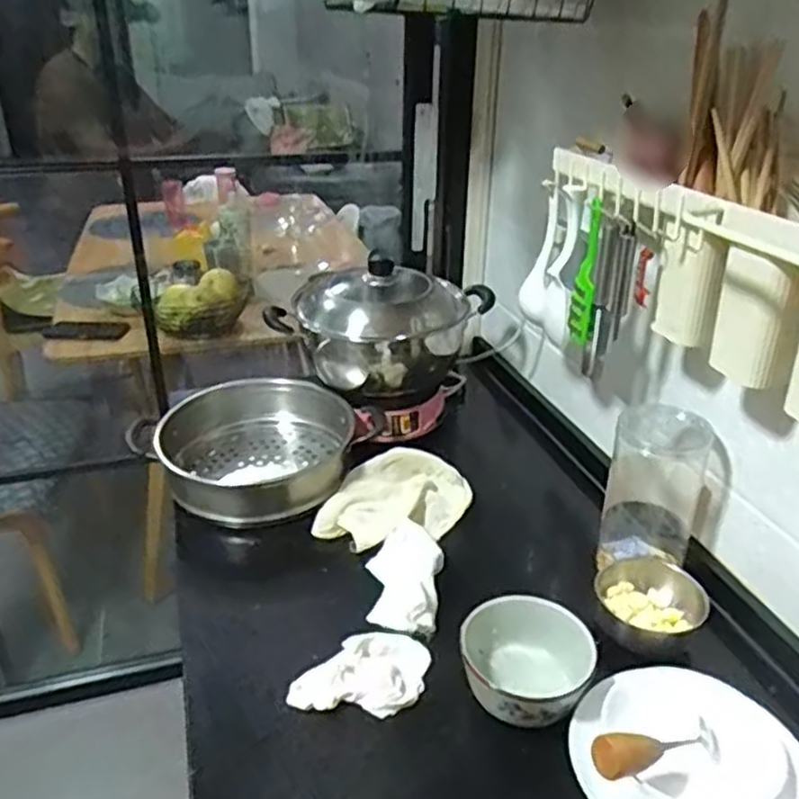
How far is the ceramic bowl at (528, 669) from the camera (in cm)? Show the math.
Opposite edges: (461, 659), (598, 659)
Actual size ≈ 12.9 cm
Size in pixels = 598 - 461 = 137 px
Focal length ≈ 720 px
Distance from the camera = focal length * actual size / size in pixels = 720 * 12.9 / 137 = 67.8 cm
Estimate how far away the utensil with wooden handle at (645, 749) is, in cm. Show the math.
Opposite edges: (592, 762), (715, 738)
Actual size ≈ 10.2 cm
Size in pixels = sqrt((715 - 592)^2 + (762 - 738)^2) = 125 px
Distance from the camera = focal length * actual size / size in pixels = 720 * 10.2 / 125 = 58.8 cm
